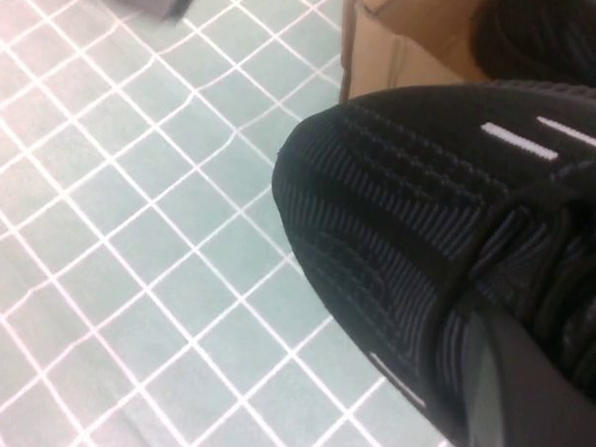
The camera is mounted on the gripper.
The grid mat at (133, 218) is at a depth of 43.2 cm.
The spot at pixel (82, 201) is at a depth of 43.9 cm.
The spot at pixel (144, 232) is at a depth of 42.7 cm.
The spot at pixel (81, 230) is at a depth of 42.8 cm.
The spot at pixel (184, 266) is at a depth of 41.5 cm.
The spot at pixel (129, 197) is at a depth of 44.0 cm.
